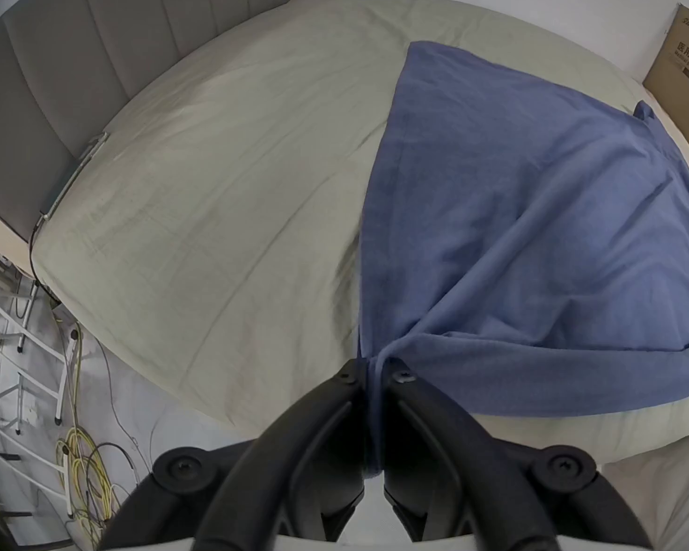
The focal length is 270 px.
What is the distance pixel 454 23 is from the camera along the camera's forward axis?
1.203 ft

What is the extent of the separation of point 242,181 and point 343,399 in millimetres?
182

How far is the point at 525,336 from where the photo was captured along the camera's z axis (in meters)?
0.129

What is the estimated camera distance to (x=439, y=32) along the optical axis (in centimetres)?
32.9

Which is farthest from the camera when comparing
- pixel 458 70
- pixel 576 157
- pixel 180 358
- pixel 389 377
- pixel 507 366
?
pixel 458 70

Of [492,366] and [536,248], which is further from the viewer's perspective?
[536,248]

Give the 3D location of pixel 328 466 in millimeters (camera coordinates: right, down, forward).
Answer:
(-6, 56, 66)

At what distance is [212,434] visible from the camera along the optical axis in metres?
0.133

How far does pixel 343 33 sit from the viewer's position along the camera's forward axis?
332mm

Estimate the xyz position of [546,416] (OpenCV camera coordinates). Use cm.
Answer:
(11.9, 9.1, 11.7)

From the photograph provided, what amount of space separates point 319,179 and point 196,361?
0.150m

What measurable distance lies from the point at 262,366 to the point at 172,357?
0.063m

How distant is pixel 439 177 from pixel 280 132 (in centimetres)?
15.0

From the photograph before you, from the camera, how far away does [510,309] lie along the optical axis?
13.9cm

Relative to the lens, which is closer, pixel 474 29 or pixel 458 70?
pixel 458 70

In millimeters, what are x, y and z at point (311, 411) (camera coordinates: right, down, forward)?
(-11, 41, 75)

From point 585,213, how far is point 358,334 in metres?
0.214

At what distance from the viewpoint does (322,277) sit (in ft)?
0.516

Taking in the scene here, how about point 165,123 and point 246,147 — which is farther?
point 165,123

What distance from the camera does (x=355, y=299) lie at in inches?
5.95

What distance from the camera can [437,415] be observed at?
0.223 ft

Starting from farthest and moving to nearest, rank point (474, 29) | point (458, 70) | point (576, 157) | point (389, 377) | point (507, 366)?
point (474, 29), point (458, 70), point (576, 157), point (507, 366), point (389, 377)

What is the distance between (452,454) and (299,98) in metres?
0.309
